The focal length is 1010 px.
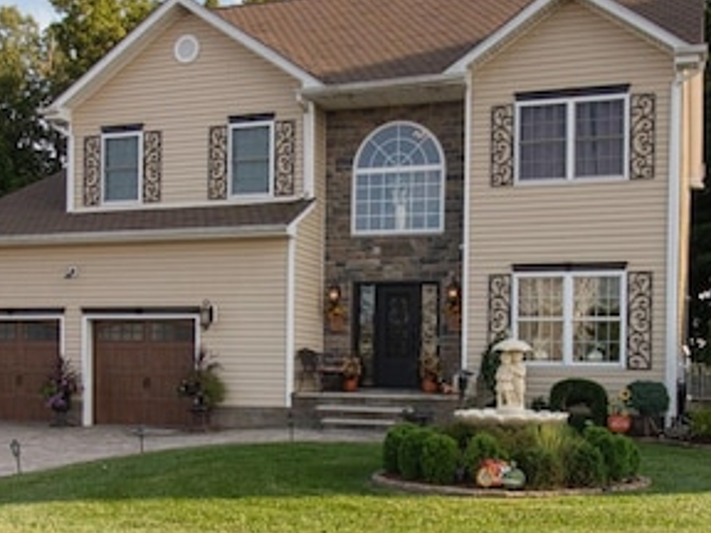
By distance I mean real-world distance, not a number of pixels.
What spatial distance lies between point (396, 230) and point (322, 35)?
474 centimetres

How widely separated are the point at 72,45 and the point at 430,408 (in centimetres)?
2135

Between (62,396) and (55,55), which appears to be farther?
(55,55)

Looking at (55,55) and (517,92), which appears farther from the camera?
(55,55)

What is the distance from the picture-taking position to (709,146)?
26.5m

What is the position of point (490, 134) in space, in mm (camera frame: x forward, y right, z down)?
(17584, 2296, -2278)

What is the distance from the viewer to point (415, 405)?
671 inches

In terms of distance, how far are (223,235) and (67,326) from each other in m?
3.88

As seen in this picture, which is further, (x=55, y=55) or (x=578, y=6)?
(x=55, y=55)

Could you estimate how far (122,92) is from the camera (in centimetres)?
2023

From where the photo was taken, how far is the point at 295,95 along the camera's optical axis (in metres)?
18.9

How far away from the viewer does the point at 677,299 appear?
1661cm

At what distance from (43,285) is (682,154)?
1200 centimetres

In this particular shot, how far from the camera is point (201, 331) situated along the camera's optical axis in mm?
18336

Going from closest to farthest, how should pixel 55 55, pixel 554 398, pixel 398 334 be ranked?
pixel 554 398
pixel 398 334
pixel 55 55

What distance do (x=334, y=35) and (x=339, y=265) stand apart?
4.98 meters

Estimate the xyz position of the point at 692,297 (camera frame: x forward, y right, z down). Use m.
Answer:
(28.45, 9.23, 0.85)

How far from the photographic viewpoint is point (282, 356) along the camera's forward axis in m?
17.9

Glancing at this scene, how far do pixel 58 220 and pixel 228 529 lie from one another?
510 inches

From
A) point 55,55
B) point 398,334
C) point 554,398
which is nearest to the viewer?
point 554,398

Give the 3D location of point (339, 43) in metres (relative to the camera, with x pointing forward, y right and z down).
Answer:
(20.23, -0.34, -4.48)

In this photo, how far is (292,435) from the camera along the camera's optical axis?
1594 centimetres

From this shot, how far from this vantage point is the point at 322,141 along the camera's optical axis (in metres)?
19.2
